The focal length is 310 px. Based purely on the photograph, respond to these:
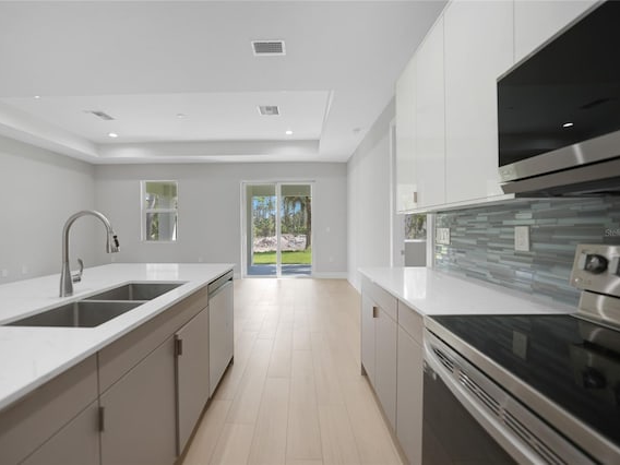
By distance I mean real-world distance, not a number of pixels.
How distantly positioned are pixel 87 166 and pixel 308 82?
658 centimetres

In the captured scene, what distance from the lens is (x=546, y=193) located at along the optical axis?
3.65 feet

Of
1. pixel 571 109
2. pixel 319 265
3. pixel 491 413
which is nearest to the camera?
pixel 491 413

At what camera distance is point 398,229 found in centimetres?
378

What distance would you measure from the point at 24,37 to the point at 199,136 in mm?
3764

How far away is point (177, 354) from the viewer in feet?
4.79

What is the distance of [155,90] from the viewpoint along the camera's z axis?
3458mm

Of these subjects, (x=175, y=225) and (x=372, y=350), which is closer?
(x=372, y=350)

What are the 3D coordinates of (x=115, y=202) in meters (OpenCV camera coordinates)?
(-4.81, -0.74, 7.39)

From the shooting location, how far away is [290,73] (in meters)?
3.11

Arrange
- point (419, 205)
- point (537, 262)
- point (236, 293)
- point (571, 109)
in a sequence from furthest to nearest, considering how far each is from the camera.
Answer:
point (236, 293), point (419, 205), point (537, 262), point (571, 109)

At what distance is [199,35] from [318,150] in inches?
165

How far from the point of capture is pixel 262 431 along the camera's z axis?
184 centimetres

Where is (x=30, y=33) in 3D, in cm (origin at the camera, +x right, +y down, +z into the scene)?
(-225, -160, 238)

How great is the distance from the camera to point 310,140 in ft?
21.5

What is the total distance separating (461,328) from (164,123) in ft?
18.9

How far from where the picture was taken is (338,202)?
7412 millimetres

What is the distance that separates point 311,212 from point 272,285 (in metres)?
2.08

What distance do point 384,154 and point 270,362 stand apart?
292 cm

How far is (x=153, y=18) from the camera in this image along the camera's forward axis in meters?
2.26

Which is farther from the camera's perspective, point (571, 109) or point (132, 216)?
point (132, 216)

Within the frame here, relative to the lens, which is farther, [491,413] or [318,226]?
[318,226]

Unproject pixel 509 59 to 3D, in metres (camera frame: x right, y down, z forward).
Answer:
(0.73, -0.64, 1.19)
